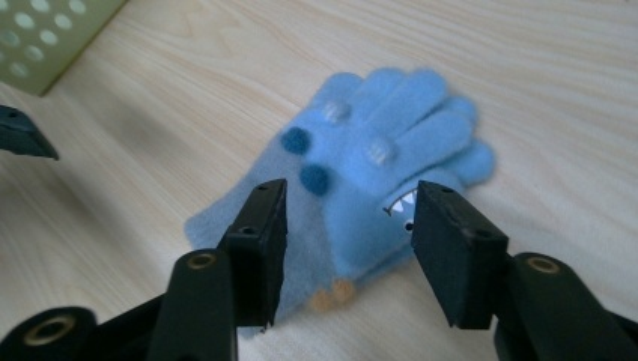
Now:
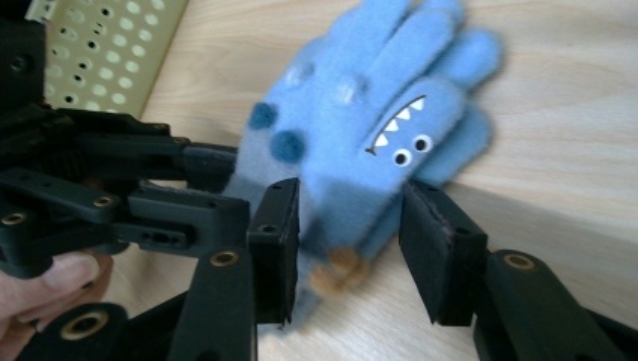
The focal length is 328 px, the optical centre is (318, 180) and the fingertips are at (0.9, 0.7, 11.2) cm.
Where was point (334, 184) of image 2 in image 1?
[352, 228]
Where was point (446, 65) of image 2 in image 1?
[457, 162]
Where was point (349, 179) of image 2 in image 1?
[365, 228]
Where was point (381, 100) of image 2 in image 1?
[404, 171]
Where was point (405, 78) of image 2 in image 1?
[427, 163]
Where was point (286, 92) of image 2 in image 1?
[321, 125]
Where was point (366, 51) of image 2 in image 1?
[401, 122]
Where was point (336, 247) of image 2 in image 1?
[341, 278]
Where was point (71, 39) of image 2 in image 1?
out of view
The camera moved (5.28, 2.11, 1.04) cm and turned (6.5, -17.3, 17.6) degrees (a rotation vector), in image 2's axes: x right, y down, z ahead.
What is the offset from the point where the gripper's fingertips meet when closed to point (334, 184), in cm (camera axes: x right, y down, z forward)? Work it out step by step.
Same point in image 1: (352, 228)
Lens distortion: small
Corrected for the turn = (352, 228) rotated by (-6.5, 17.3, -17.6) degrees = (480, 242)
Disparity in x = 480 - 334 = 146 px
Pixels from centre = 480 - 318 = 162 px
Depth = (focal length * move right - pixels from centre * move ahead) / disparity = (328 * 5.28 - 162 * 1.04) / 146 = (1731.84 - 168.48) / 146 = 1563.36 / 146 = 10.7 cm
Right of the camera = (x - centre x) * depth / focal length = (334 - 318) * 10.7 / 328 = 0.5 cm
Down from the camera = (y - centre y) * depth / focal length = (184 - 180) * 10.7 / 328 = 0.1 cm
From the fingertips = (right, down, depth) - fingertips = (0.5, 0.1, 10.7) - (0.9, 0.7, 11.2) = (-0.4, -0.6, -0.5) cm
Between the fingers? yes
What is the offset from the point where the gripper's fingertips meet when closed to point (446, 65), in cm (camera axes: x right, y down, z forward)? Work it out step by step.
Same point in image 1: (457, 162)
Lens distortion: small
Corrected for the turn = (457, 162) rotated by (-6.5, 17.3, -17.6) degrees = (583, 133)
Disparity in x = 583 - 446 = 137 px
Pixels from centre = 583 - 318 = 265 px
Depth = (focal length * move right - pixels from centre * move ahead) / disparity = (328 * 5.28 - 265 * 1.04) / 137 = (1731.84 - 275.6) / 137 = 1456.24 / 137 = 10.6 cm
Right of the camera = (x - centre x) * depth / focal length = (446 - 318) * 10.6 / 328 = 4.1 cm
Down from the camera = (y - centre y) * depth / focal length = (65 - 180) * 10.6 / 328 = -3.7 cm
From the fingertips = (right, down, depth) - fingertips = (4.1, -3.7, 10.6) - (0.9, 0.7, 11.2) = (3.2, -4.4, -0.6) cm
Between the fingers? no
